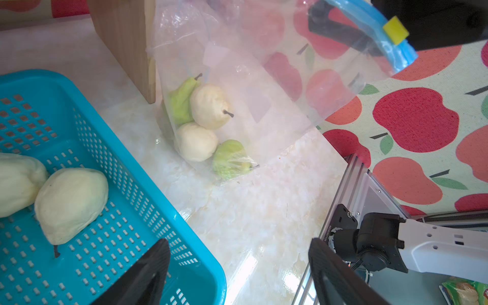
(1) Still short of the pear seen at [180, 95] after the jaws advance 120 millimeters straight ahead?
Solution: Yes.
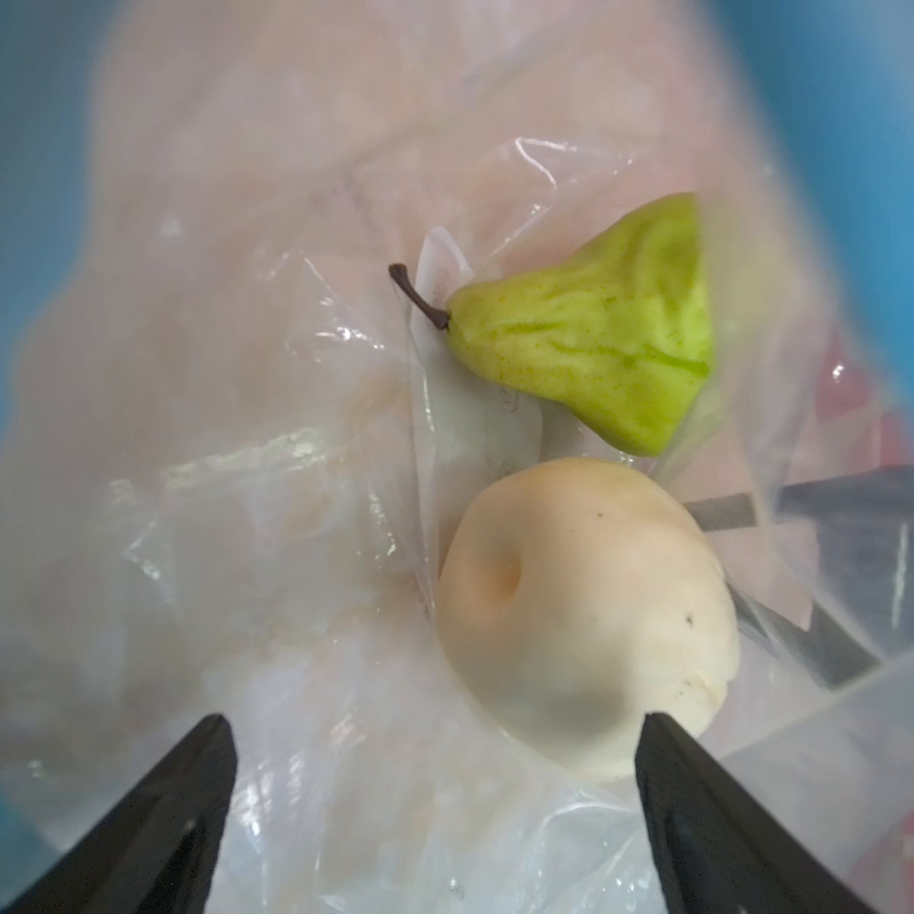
(2) Still short of the green pear after the jaws advance 50 millimeters straight ahead?
Solution: Yes.
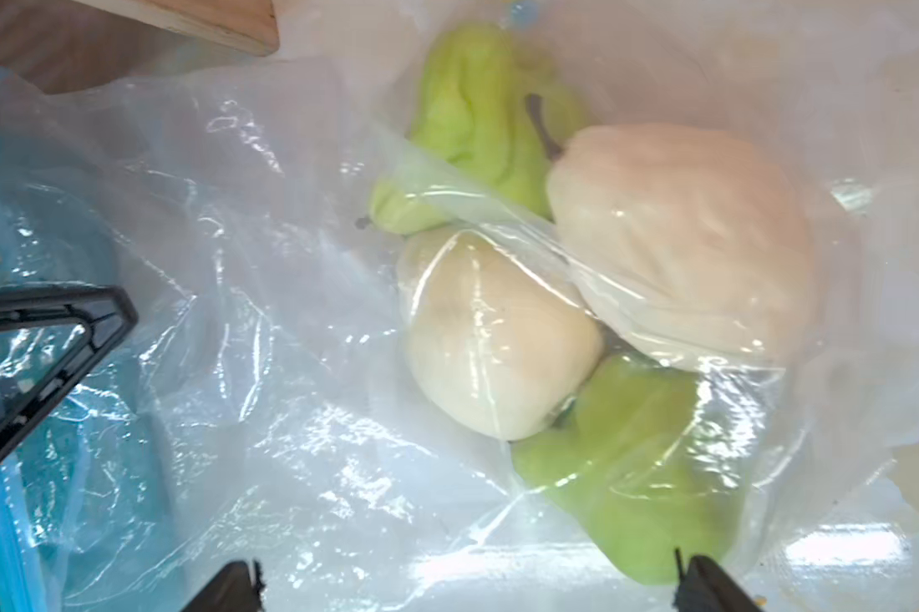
(3) Still short of the green fruit seen at [633, 460] after the jaws advance 170 millimeters straight ahead?
Solution: No.
